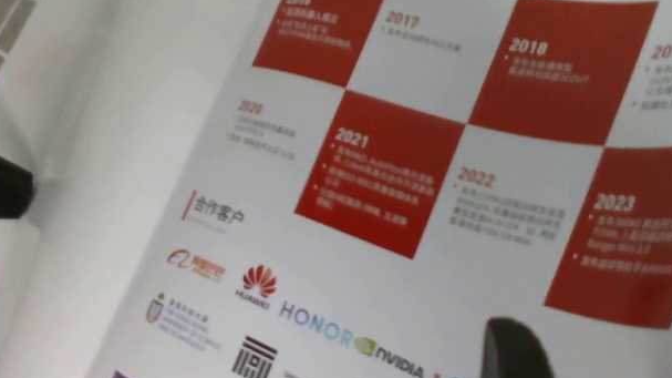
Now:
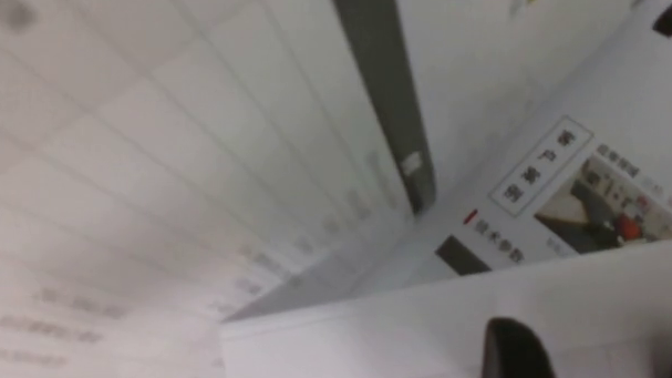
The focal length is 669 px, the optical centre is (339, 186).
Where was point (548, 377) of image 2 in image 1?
on the gripper
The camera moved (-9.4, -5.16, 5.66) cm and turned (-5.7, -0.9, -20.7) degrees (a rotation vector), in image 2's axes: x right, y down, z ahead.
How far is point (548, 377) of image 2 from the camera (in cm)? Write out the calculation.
Match in image 1: it moves with the camera, so can't triangulate
Depth by eye ≈ 9.3 cm
